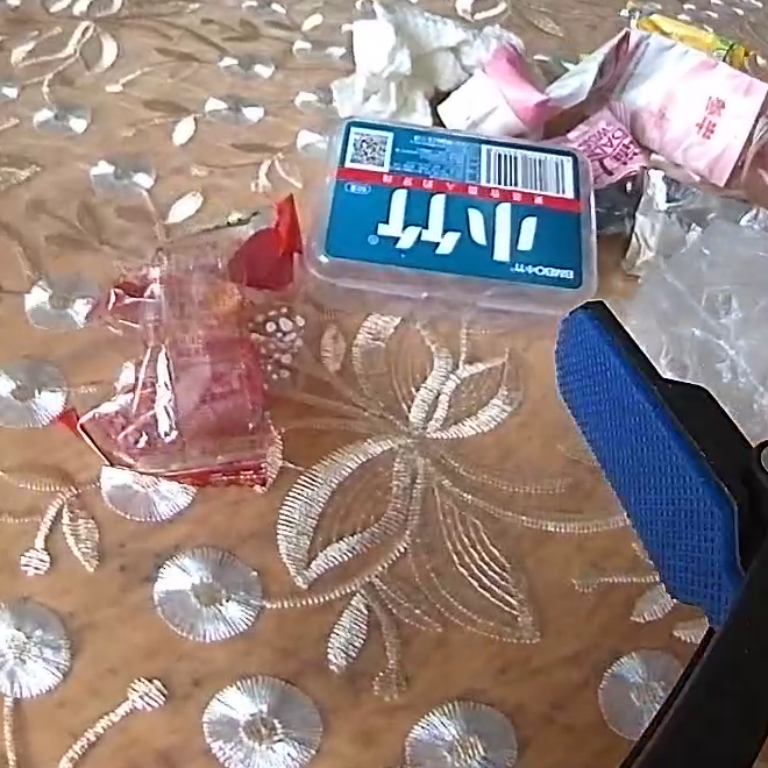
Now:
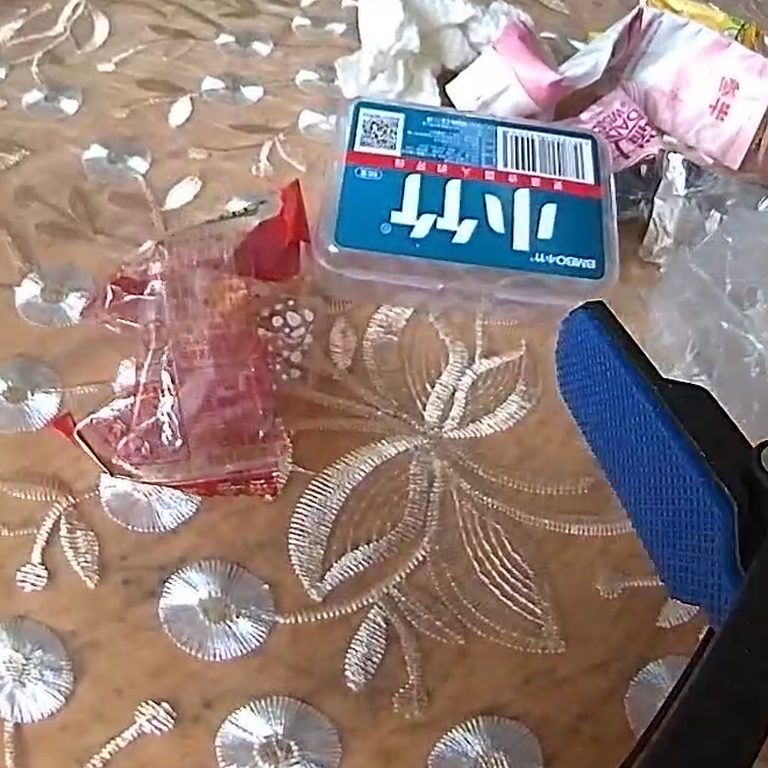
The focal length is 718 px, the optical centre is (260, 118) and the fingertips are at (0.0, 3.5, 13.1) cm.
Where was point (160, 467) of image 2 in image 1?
[156, 458]
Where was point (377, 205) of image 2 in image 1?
[365, 218]
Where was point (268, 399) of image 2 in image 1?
[258, 395]
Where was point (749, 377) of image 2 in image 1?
[722, 383]
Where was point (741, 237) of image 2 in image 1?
[719, 250]
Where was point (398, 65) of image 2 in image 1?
[391, 87]
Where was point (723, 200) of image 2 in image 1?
[703, 215]
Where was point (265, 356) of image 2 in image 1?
[257, 357]
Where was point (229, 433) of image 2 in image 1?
[221, 426]
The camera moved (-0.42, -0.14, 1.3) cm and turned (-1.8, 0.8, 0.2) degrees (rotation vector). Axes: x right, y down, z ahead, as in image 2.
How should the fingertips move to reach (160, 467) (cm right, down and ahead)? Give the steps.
Match in image 1: (156, 458)
Lens distortion: large, but it mostly cancels out here
Without the rotation = (156, 458) rotated by (1.8, -0.8, -0.2) degrees = (148, 432)
Shift in y = 432 − 467 = -35 px
Pixels from centre = 432 − 118 = 314 px
Depth = (focal length × move down − pixels from centre × move ahead) / shift = (718 × (-0.14) − 314 × 1.3) / (-35) = (-100.52 − 408.2) / (-35) = -508.72 / (-35) = 14.5 cm
Right of the camera ≈ -2.2 cm
Down from the camera ≈ 7.8 cm
Offset = (right, down, depth) − fingertips = (-2.2, 7.8, 14.5) − (0.0, 3.5, 13.1) = (-2.2, 4.3, 1.4) cm
Between the fingers? no
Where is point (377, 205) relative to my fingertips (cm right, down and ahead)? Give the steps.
Match in image 1: (365, 218)
Lens distortion: small
Without the rotation = (365, 218) rotated by (1.8, -0.8, -0.2) degrees = (355, 195)
Shift in x = 355 − 377 = -22 px
Pixels from centre = 355 − 260 = 95 px
Depth = (focal length × move right − pixels from centre × move ahead) / shift = (718 × (-0.42) − 95 × 1.3) / (-22) = (-301.56 − 123.5) / (-22) = -425.06 / (-22) = 19.3 cm
Right of the camera = (x − centre x) × depth / focal length = (377 − 260) × 19.3 / 718 = 3.1 cm
Down from the camera = (y − centre y) × depth / focal length = (205 − 118) × 19.3 / 718 = 2.3 cm
Offset = (right, down, depth) − fingertips = (3.1, 2.3, 19.3) − (0.0, 3.5, 13.1) = (3.1, -1.2, 6.2) cm
Between the fingers? no
